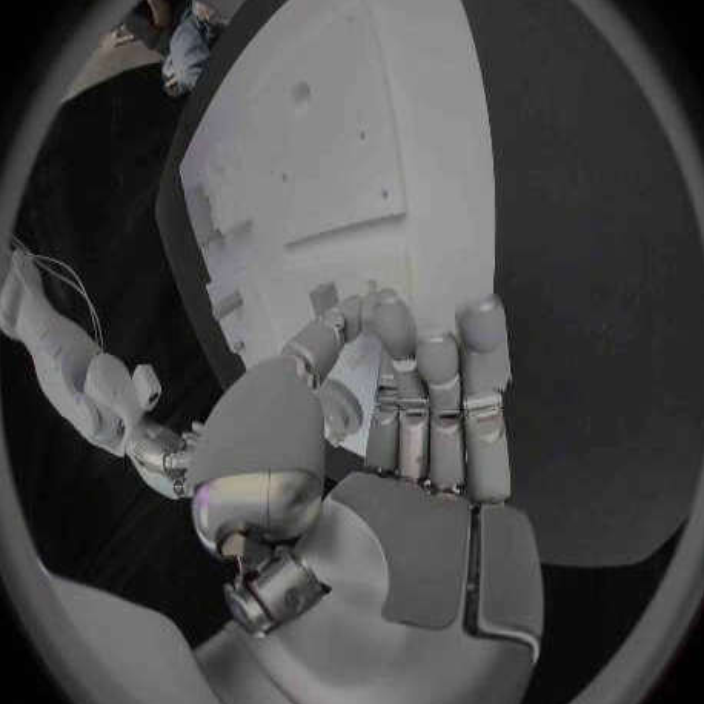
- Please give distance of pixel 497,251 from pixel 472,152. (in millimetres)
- It comes to 46 millimetres.
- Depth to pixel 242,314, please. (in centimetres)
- Its depth is about 24.5 centimetres.
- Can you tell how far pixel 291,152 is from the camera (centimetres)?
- I'd estimate 11.9 centimetres.
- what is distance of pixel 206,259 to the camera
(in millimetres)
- Approximately 265 millimetres.
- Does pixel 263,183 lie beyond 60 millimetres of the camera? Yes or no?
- yes
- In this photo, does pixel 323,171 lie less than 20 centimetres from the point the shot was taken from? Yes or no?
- yes
